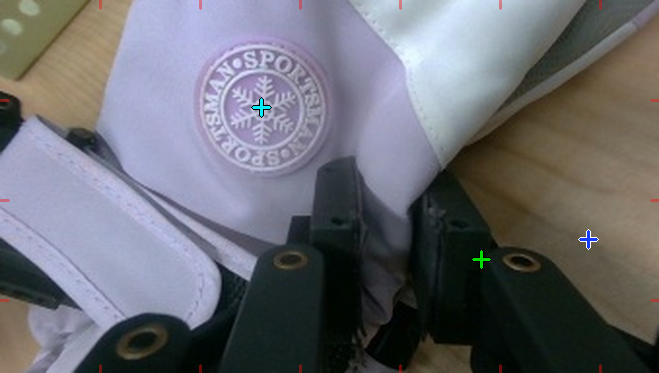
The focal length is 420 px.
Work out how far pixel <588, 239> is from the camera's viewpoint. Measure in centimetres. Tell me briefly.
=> About 11.9 cm from the camera.
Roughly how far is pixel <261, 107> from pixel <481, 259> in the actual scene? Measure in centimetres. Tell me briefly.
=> approx 5.1 cm
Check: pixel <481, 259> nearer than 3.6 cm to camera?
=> no
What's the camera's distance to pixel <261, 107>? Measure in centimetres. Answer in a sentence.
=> I'd estimate 8.5 cm.
